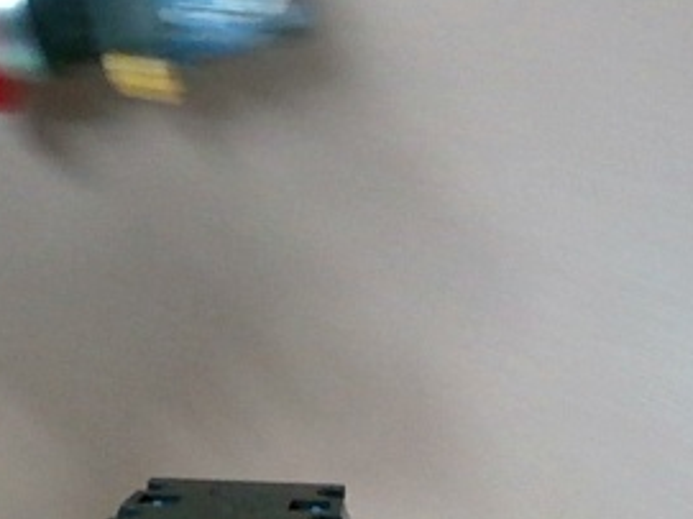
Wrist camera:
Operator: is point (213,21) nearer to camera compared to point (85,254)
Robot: Yes
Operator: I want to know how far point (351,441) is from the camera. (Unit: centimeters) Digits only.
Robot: 23.3
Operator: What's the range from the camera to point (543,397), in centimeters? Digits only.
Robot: 22.8
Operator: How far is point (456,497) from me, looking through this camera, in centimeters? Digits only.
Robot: 23.1
